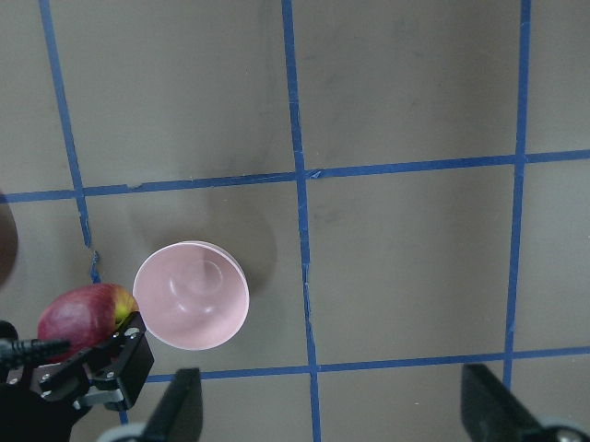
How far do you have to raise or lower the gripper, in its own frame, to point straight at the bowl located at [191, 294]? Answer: Down by 0.061 m.
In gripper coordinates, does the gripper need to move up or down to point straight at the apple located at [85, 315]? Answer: Down.
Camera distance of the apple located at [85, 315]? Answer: Roughly 0.335 m.
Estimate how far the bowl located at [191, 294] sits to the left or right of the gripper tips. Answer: Left by 0.138 m.
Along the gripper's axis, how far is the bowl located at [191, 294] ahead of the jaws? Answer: Roughly 0.334 m.
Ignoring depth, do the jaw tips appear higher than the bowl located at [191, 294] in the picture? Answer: No.
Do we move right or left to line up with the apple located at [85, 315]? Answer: Left.
